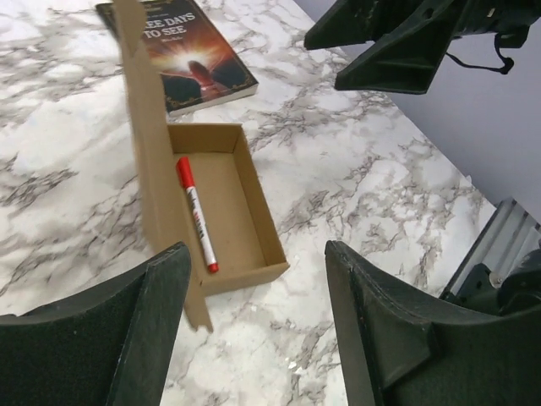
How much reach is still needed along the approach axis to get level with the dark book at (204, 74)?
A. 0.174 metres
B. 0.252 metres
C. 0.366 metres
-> C
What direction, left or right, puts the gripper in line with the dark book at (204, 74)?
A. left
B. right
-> A
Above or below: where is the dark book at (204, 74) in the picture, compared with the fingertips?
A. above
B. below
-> A
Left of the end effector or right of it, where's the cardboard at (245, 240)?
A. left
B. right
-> A
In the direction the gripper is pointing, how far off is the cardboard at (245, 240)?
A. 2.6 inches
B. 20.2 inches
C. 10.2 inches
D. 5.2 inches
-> D
